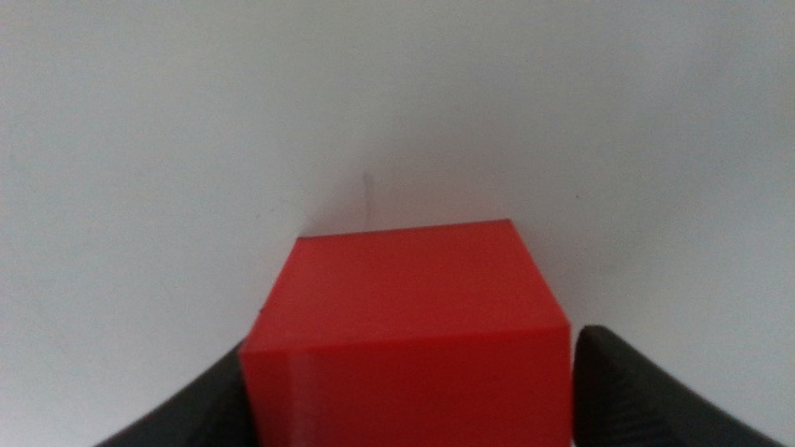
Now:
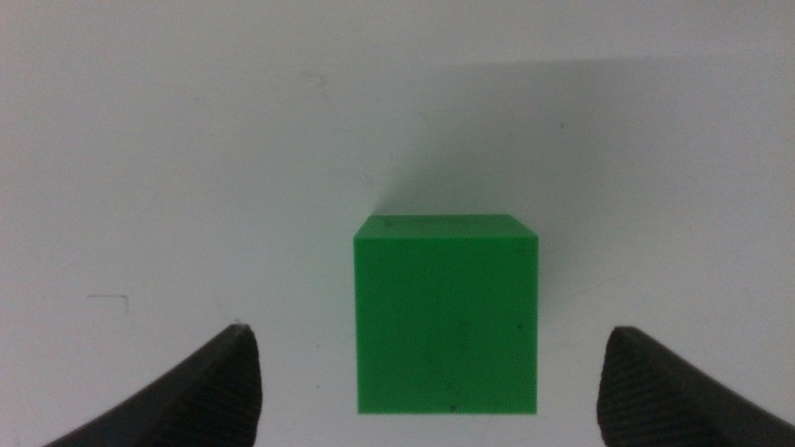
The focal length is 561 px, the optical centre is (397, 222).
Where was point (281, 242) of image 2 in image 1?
out of view
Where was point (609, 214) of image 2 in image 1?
out of view
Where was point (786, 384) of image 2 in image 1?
[143, 288]
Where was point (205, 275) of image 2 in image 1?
out of view
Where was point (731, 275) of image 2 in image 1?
[12, 127]
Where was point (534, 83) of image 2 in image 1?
out of view
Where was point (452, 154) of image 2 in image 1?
out of view
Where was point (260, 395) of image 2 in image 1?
on the gripper
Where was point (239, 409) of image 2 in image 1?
on the gripper
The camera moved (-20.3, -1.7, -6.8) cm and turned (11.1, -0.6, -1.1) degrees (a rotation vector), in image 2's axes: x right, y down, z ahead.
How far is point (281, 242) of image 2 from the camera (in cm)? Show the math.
In image 1: out of view, so can't triangulate
Depth ≈ 20.1 cm
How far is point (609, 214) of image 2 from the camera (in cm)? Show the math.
In image 1: out of view, so can't triangulate
Depth ≈ 19.7 cm
